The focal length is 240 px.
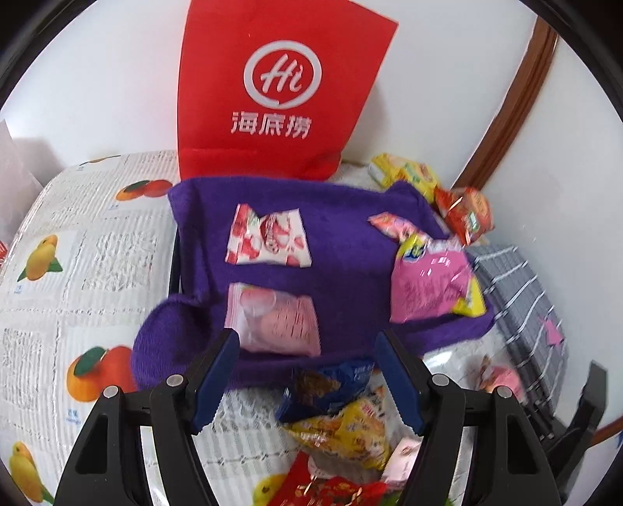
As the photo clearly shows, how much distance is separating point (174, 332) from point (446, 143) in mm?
639

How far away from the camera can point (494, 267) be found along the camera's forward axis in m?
0.308

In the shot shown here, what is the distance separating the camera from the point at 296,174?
12.49 inches

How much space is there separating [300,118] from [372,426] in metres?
0.305

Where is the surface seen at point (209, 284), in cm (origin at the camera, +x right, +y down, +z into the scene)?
(-8.2, 1.2, 19.1)

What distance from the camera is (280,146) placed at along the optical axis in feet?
0.894

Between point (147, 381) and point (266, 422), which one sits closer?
point (147, 381)

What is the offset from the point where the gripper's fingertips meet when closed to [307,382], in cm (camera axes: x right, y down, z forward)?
(0.1, 3.5, 0.7)

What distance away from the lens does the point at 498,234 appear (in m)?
0.508

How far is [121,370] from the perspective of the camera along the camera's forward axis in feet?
0.416

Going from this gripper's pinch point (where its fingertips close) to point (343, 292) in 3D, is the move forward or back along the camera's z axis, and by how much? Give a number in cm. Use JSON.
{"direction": "forward", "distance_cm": 9.7}

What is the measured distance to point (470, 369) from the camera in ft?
0.691

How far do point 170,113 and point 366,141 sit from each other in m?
0.365

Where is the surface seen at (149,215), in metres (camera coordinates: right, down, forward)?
(-0.179, -0.062, 0.225)

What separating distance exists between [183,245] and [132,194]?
157 mm

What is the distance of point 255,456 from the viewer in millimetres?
124

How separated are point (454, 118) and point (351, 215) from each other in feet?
1.330

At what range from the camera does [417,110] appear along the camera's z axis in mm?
371

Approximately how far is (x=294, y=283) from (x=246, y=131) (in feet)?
0.614

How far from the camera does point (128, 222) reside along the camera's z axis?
211mm

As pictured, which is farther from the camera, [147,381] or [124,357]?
[124,357]

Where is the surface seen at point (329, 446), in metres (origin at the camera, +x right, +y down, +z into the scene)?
(0.013, 0.102, 0.110)

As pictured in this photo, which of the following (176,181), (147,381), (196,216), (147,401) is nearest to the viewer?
(147,401)

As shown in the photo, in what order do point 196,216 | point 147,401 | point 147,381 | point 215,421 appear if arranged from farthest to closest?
1. point 196,216
2. point 215,421
3. point 147,381
4. point 147,401

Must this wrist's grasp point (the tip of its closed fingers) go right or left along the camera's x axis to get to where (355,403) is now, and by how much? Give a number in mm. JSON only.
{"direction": "right", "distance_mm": 31}

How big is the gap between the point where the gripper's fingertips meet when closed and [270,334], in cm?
4.2
